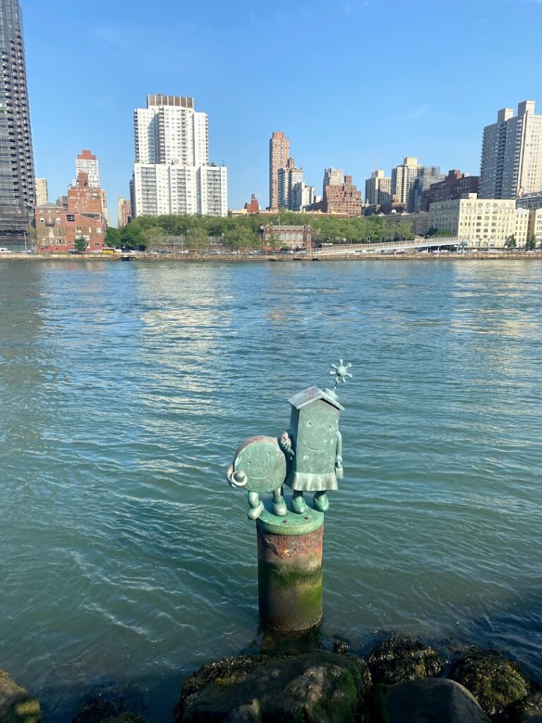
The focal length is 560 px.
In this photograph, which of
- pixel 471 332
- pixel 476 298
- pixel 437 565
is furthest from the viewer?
pixel 476 298

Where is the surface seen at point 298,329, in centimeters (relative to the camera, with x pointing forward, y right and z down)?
(2864, 142, -164)

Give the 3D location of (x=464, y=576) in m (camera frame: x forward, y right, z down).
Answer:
(6.60, 2.27, 2.52)

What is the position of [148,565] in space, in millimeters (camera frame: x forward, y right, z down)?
(6898, -1502, 2498)

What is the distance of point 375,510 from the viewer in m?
8.27

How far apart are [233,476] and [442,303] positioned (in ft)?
127

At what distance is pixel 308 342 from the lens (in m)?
24.5

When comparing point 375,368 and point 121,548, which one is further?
point 375,368

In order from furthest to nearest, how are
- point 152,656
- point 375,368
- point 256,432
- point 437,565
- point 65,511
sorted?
1. point 375,368
2. point 256,432
3. point 65,511
4. point 437,565
5. point 152,656

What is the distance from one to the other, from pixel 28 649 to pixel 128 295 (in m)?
45.6

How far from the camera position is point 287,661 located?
181 inches

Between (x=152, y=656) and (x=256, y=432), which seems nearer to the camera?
(x=152, y=656)

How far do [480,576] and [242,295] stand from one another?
44.2 meters

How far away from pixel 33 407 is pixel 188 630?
963cm

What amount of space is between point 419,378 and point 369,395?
276 cm

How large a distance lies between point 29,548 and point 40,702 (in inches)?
110

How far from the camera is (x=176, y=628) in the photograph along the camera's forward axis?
5797 mm

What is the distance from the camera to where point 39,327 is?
2881 cm

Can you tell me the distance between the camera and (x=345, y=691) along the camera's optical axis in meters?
4.27

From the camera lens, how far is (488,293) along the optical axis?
49062mm

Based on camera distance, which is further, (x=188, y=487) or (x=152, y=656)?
(x=188, y=487)

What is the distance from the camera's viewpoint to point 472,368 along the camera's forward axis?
1802 centimetres

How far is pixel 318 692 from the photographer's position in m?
4.15
